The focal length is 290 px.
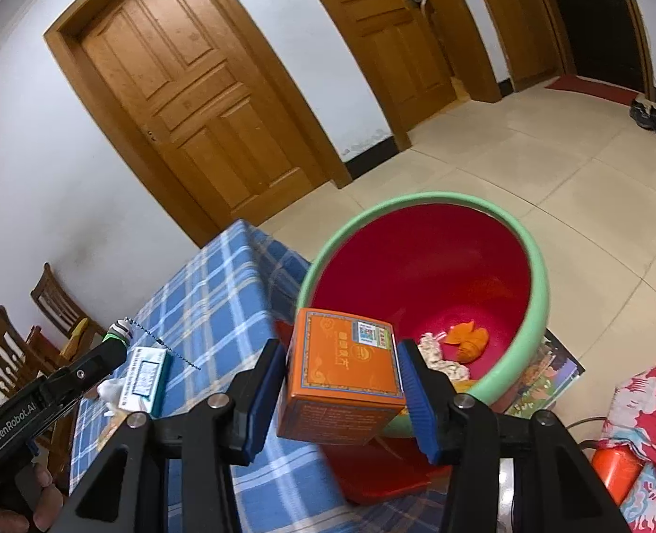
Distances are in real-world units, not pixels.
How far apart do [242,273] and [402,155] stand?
1.532 meters

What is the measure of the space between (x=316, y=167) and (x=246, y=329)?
1.653m

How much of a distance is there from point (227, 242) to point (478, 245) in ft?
1.207

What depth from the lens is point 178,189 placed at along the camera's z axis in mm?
1545

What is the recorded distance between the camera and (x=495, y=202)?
993mm

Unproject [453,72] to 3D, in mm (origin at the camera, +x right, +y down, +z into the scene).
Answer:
(1052, -1678, 1905)

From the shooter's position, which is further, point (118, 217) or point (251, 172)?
point (251, 172)

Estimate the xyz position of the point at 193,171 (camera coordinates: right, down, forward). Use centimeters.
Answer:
(-83.4, -58.9, 159.2)

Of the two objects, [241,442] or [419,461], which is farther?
[419,461]

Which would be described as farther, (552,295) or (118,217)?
(118,217)

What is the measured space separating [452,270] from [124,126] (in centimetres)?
172.3

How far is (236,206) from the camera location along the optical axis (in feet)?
5.886

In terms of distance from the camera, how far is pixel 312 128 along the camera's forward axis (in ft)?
4.740

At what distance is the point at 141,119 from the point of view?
1.308 m

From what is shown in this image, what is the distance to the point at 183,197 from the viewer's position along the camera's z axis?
1575 millimetres

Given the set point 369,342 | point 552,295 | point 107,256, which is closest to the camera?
point 369,342

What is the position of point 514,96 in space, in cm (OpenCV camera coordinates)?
(135.8, -127.6, 154.0)

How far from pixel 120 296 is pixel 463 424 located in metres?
2.100

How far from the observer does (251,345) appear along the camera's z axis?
0.257m

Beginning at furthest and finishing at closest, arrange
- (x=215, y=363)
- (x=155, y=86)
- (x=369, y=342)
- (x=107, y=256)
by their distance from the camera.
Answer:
(x=107, y=256)
(x=155, y=86)
(x=215, y=363)
(x=369, y=342)

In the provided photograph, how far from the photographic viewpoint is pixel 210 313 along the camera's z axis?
1.096ft

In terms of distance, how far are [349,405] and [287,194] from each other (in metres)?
1.827

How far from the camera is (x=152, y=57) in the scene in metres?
1.121
